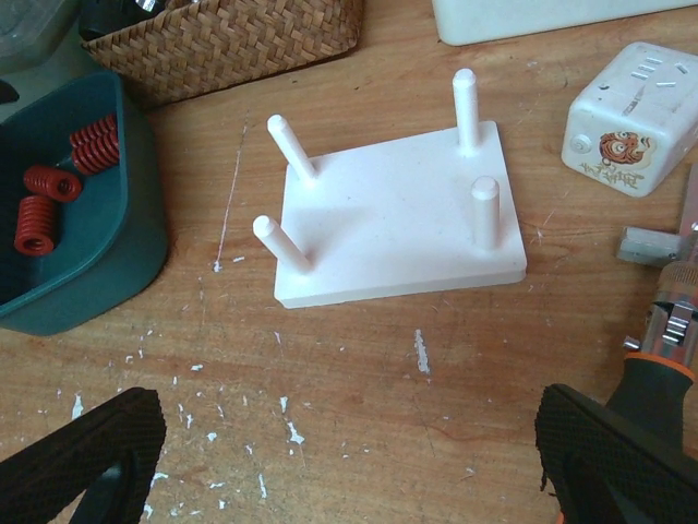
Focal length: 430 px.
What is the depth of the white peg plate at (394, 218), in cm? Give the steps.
Real size ≈ 16.5 cm
Opposite edges: (253, 228), (506, 171)
Apparent size = √((506 - 253)² + (228 - 171)²) = 259 px
Distance = focal length × real size / apparent size = 430 × 16.5 / 259 = 27.4 cm
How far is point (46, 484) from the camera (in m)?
0.06
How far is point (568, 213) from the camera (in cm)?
26.4
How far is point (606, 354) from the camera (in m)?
0.22
